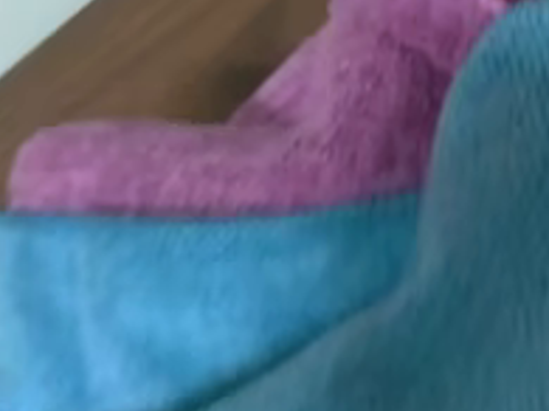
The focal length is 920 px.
[INFO] distance camera to the surface at (513, 32) (centimetres): 15.1
[INFO] the surface at (364, 381)/the surface at (237, 12) farther from lens: surface at (237, 12)
[INFO] the surface at (85, 111) camera distance (centimetres): 33.8
